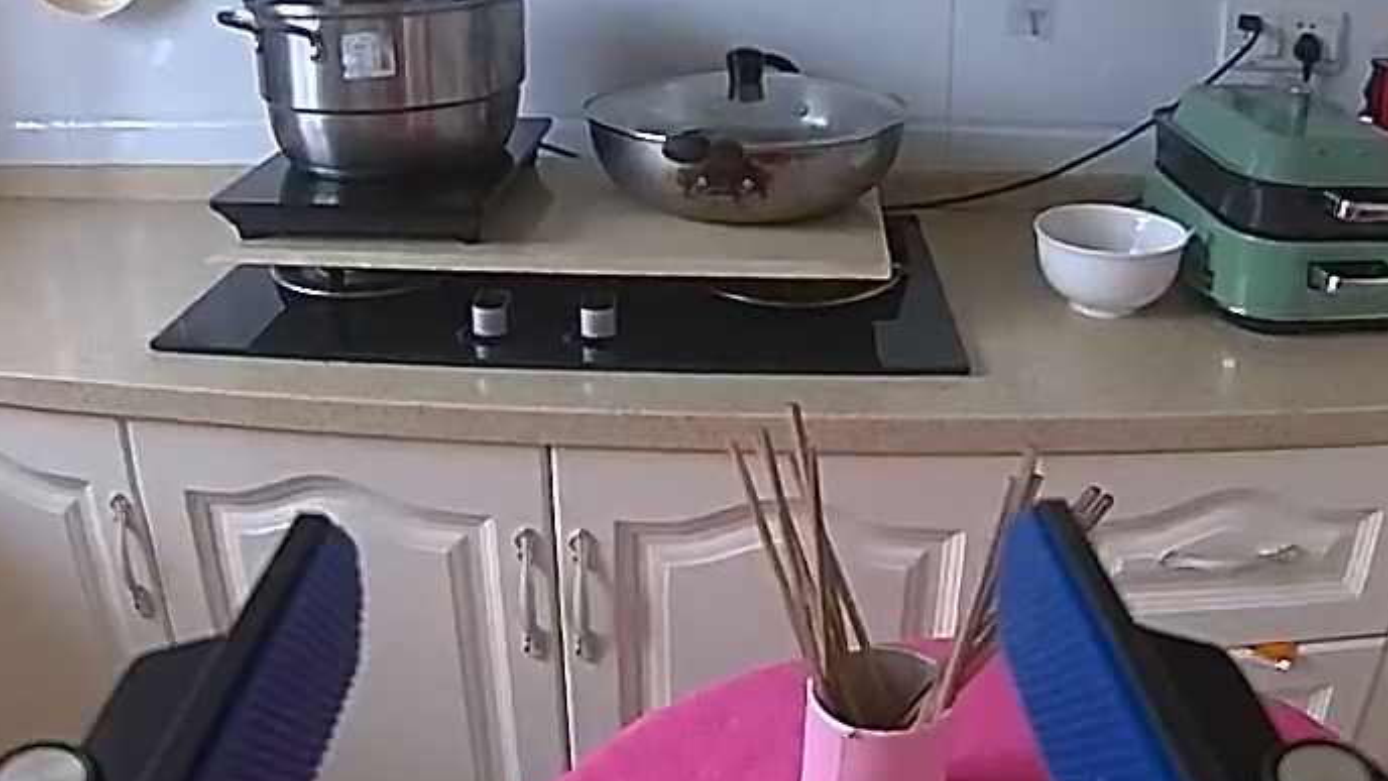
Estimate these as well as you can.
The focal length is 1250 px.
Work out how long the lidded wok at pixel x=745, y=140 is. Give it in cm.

30.4

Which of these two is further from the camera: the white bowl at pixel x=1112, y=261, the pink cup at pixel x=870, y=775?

white bowl

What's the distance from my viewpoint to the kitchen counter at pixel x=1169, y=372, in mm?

1051

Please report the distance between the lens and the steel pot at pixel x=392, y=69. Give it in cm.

115.3

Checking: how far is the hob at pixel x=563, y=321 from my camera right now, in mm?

1176

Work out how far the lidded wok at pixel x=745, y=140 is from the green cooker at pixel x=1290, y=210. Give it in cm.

52.0

